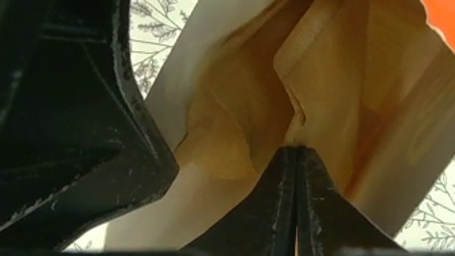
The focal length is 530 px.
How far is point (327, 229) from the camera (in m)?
0.09
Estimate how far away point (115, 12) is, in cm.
7.2
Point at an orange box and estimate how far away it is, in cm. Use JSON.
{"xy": [341, 31], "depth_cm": 15.0}
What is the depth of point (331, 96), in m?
0.15
